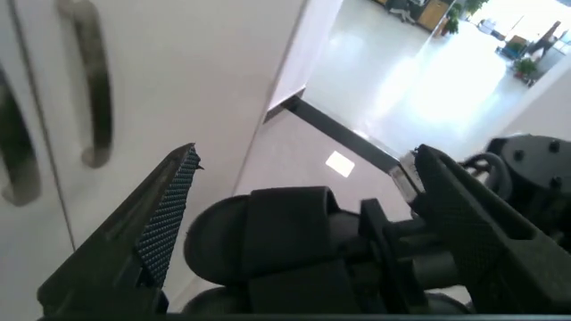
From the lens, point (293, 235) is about 24 centimetres away.
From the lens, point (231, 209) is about 27 centimetres away.
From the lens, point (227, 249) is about 25 centimetres away.
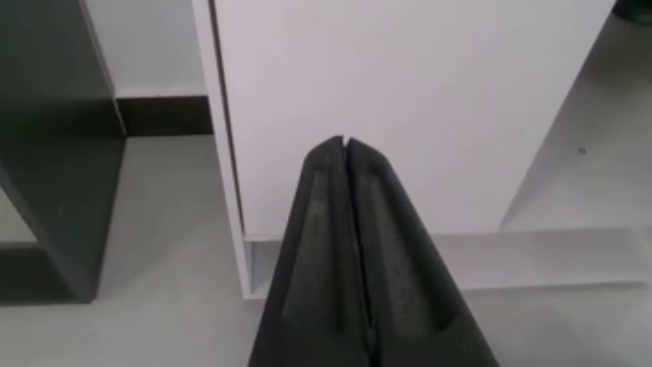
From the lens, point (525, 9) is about 26 centimetres away.
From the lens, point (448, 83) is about 30 centimetres away.
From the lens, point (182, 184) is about 56 centimetres away.
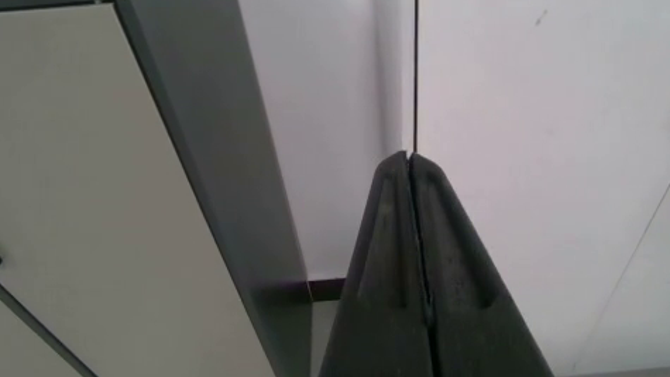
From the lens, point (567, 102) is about 26 centimetres away.
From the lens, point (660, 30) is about 23 centimetres away.
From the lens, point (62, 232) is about 34 centimetres away.
